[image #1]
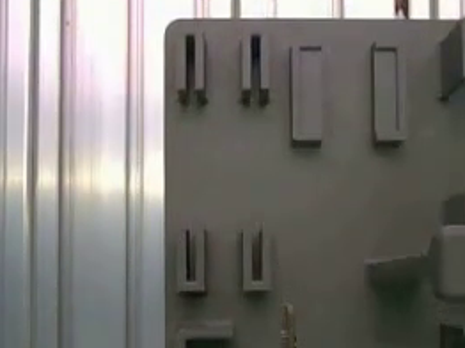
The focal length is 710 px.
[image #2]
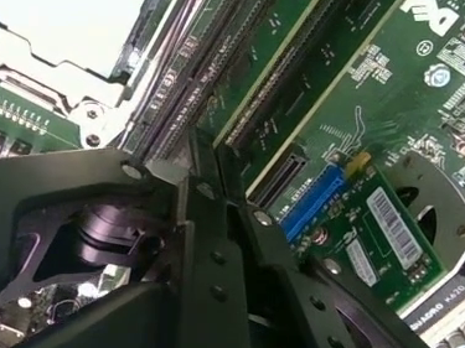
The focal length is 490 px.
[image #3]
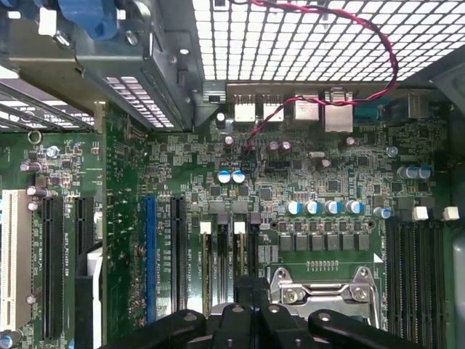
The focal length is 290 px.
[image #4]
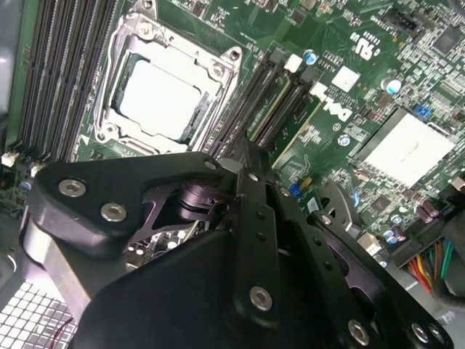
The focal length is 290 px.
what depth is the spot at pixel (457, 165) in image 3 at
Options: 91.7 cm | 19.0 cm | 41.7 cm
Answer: 19.0 cm
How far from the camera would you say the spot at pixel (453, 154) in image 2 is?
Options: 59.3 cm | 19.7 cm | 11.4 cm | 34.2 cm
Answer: 19.7 cm
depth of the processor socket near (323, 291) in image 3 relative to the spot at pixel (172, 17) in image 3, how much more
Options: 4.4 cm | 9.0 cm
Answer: 9.0 cm
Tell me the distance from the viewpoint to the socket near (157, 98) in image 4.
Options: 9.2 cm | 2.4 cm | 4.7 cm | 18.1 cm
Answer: 18.1 cm
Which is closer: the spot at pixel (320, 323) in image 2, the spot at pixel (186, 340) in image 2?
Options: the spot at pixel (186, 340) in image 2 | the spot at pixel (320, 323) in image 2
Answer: the spot at pixel (186, 340) in image 2
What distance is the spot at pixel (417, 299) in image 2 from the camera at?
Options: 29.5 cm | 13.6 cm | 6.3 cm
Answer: 13.6 cm
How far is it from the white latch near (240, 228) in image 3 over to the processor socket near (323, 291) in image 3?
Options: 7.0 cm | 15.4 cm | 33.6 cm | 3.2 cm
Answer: 7.0 cm
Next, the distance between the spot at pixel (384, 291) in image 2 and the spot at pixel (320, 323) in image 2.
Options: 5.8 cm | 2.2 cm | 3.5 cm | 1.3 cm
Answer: 5.8 cm
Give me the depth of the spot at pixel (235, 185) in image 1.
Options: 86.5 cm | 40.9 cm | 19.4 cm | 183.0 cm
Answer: 40.9 cm
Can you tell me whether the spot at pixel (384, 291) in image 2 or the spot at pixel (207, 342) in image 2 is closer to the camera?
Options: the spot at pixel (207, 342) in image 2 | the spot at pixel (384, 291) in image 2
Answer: the spot at pixel (207, 342) in image 2
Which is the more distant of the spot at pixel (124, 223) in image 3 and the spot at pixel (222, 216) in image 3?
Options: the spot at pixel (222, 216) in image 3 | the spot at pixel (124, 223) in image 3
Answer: the spot at pixel (222, 216) in image 3
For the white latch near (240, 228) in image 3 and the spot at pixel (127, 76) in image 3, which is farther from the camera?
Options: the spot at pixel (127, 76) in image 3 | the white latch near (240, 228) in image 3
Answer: the white latch near (240, 228) in image 3
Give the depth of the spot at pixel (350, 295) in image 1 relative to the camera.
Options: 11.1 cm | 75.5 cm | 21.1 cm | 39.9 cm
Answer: 39.9 cm
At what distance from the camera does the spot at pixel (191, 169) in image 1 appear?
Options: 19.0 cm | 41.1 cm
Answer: 41.1 cm
